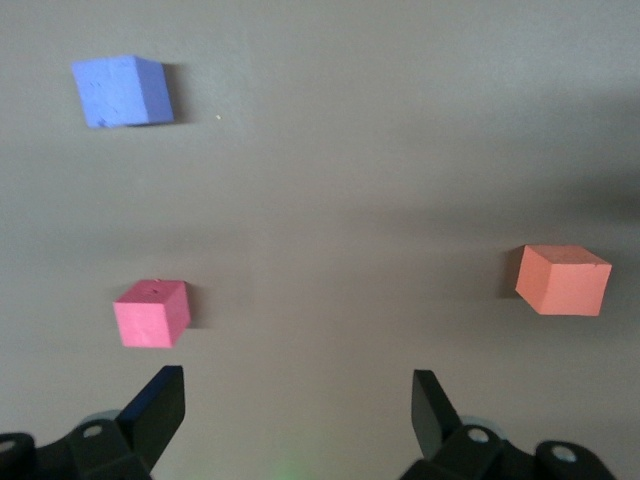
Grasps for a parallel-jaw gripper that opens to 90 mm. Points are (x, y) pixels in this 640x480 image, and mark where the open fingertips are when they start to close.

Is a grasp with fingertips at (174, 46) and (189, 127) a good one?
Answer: No

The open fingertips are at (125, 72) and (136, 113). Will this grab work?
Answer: No

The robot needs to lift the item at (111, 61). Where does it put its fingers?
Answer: [[117, 51], [136, 133]]

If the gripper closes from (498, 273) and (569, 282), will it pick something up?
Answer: No

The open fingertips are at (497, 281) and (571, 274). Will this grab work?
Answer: No

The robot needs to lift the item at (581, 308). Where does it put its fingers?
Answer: [[529, 310], [566, 242]]

